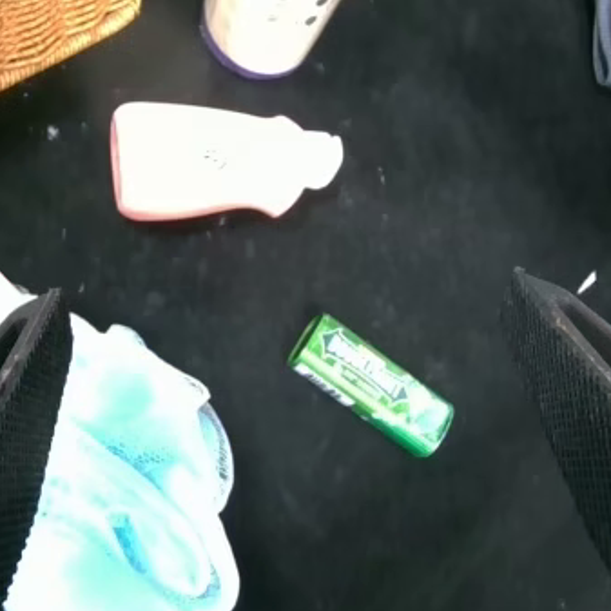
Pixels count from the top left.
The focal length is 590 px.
If pixel rows were numbered from the bottom of the photo upward, which of the pink bottle at (207, 160) or the green gum pack at (341, 365) would sit on a higher-numbered row?
Options: the green gum pack | the pink bottle
the pink bottle
To close the gap between the green gum pack at (341, 365) and the pink bottle at (207, 160) by moving only the green gum pack at (341, 365), which way should the arm slide it in the image, left or right?
Options: left | right
left
Scanning the image like a line of English text, which would you come to first, the pink bottle at (207, 160) or the green gum pack at (341, 365)?
Options: the green gum pack | the pink bottle
the pink bottle
